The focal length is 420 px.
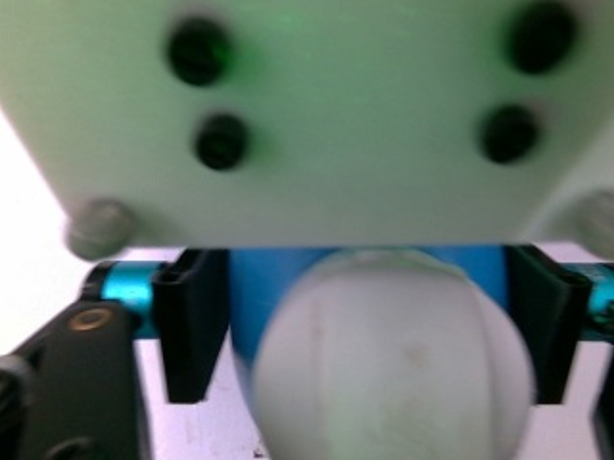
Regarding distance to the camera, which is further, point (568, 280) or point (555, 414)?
point (555, 414)

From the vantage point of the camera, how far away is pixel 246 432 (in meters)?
0.292

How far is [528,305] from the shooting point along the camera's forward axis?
0.083 m

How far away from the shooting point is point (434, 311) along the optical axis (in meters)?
0.062

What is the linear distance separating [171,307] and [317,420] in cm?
3.7

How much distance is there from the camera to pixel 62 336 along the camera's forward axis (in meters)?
0.066

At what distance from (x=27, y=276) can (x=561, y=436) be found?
38.8 centimetres

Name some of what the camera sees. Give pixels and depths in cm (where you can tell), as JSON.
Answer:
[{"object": "rounded white cap", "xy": [388, 368], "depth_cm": 5.6}, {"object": "white plate", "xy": [340, 115]}]

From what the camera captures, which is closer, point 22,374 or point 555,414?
point 22,374

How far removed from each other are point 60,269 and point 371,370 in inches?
11.87

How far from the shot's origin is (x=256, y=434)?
0.292 meters

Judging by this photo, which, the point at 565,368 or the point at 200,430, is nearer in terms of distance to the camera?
the point at 565,368

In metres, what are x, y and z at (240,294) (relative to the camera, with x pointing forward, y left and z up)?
(0.087, 0.014, -0.013)

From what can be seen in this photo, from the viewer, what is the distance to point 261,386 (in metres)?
0.062

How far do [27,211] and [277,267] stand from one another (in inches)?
11.31

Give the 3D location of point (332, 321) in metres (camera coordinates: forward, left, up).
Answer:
(0.061, -0.004, -0.013)

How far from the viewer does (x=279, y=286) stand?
0.265 feet

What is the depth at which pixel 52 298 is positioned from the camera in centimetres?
29.7
